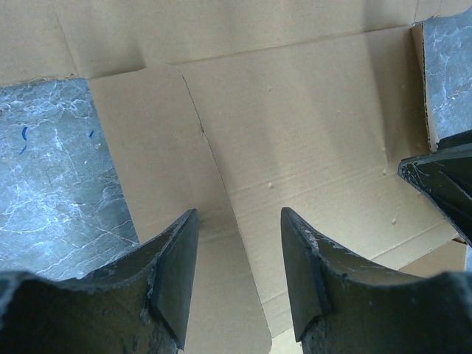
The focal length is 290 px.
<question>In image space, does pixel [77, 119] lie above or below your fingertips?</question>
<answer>Above.</answer>
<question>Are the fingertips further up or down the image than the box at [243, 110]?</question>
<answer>Down.</answer>
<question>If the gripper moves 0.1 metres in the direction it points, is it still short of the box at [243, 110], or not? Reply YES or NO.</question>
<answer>NO.</answer>
